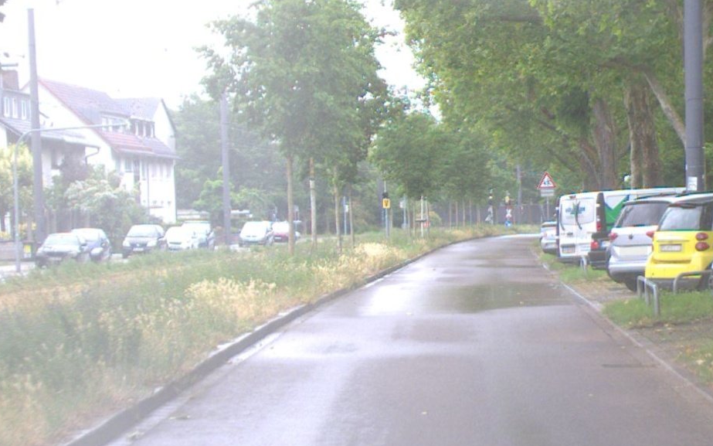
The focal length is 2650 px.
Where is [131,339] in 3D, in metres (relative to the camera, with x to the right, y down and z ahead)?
(-1.80, 0.93, 21.29)

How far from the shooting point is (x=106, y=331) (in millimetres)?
21381

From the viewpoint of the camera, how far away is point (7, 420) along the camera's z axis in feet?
49.3

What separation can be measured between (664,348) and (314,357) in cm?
363

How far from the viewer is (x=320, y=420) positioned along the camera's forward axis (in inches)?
699

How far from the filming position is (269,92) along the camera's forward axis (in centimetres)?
5039

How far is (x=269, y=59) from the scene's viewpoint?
5072 centimetres

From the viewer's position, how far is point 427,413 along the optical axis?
18416 millimetres

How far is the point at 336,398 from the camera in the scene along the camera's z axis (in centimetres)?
2004

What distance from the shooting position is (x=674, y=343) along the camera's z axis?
26437 mm

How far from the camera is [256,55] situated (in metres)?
50.4

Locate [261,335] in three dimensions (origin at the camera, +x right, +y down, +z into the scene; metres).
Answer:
(-1.00, 1.18, 28.05)

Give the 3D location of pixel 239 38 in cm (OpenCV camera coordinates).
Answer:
(-223, -349, 5051)
